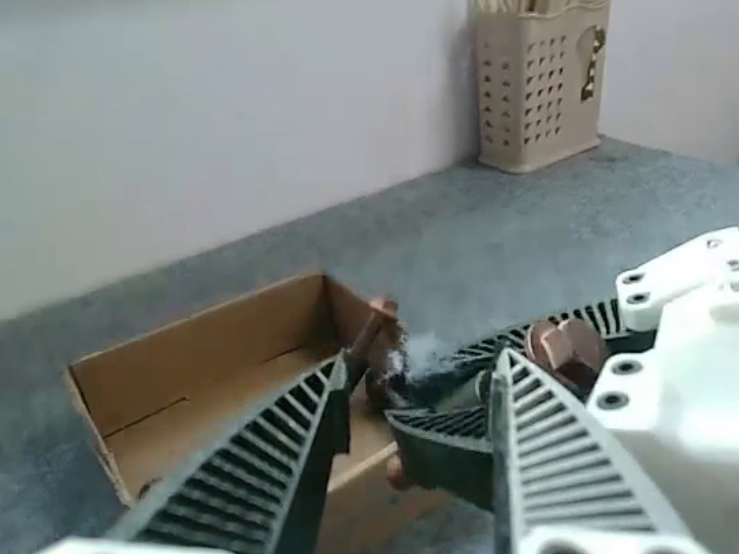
Along the viewing direction, how far away is pixel (497, 281)?
21.4 inches
What's the distance to the beige perforated holder at (541, 84) from the camera position?
28.1 inches
How far away from the viewer does the pale wall at (156, 84) sit?
22.4 inches
Tell me the distance between the camera and pixel (522, 40).
26.5 inches
How far away does pixel (230, 292) sit from the point where this was shot?
22.4 inches
How long would a straight line from the beige perforated holder at (541, 84) to the pale wall at (156, 84) be?
16.6 inches
Pixel (497, 281) from pixel (424, 523), distance?
10.2 inches
Based on this photo, what's the distance between pixel (326, 100) and pixel (522, 40)?
8.9 inches
